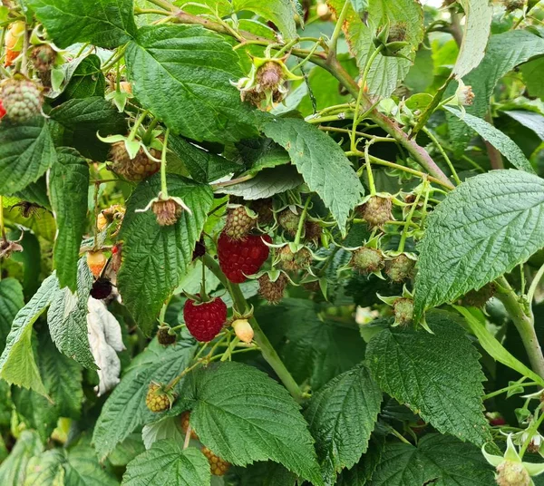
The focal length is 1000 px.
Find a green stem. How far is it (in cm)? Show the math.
Pixel: (257, 332)
Edge pixels: (207, 254), (301, 401)
Size in pixels = sqrt((301 - 207)**2 + (401 - 254)**2) = 174 px
Physical size ~ 8.5 cm
Depth = focal length * physical size / size in pixels = 1000 * 8.5 / 174 = 48.9 cm
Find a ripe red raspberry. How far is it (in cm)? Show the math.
Pixel: (242, 256)
Edge pixels: (220, 266), (271, 241)
Size in pixels = sqrt((271 - 220)**2 + (266 - 241)**2) = 57 px
Physical size ~ 2.4 cm
Depth = focal length * physical size / size in pixels = 1000 * 2.4 / 57 = 42.1 cm
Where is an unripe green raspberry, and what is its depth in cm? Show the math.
Pixel: (367, 260)
Edge pixels: (352, 258), (383, 261)
Size in pixels = sqrt((383 - 352)**2 + (261 - 258)**2) = 31 px
Physical size ~ 1.3 cm
Depth = focal length * physical size / size in pixels = 1000 * 1.3 / 31 = 41.9 cm
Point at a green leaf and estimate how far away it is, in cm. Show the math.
Pixel: (158, 247)
Edge pixels: (136, 321), (181, 178)
Size in pixels = sqrt((181 - 136)**2 + (321 - 178)**2) = 150 px
Physical size ~ 5.8 cm
Depth = focal length * physical size / size in pixels = 1000 * 5.8 / 150 = 38.7 cm
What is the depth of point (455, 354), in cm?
43.7
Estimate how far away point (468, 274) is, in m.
0.377
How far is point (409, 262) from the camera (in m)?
0.406
